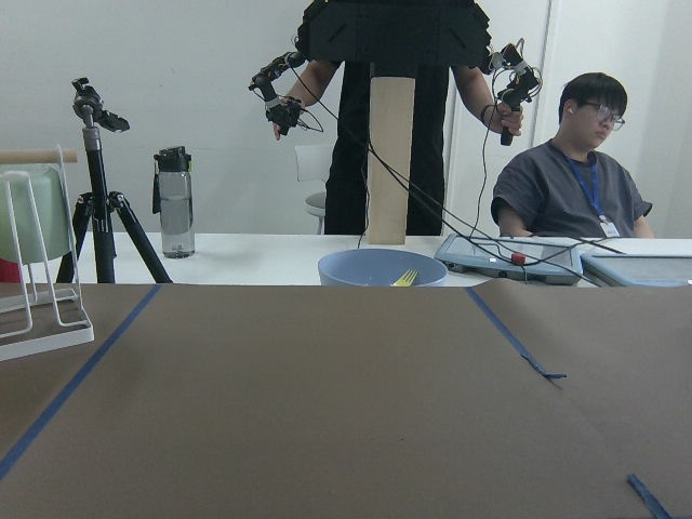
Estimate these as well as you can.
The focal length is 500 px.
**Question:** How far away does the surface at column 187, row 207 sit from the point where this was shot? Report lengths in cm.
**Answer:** 105.9 centimeters

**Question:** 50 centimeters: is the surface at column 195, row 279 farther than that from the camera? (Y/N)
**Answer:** Y

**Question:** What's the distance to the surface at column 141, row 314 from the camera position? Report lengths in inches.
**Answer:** 21.6 inches

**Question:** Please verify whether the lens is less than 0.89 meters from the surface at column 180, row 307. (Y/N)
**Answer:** Y

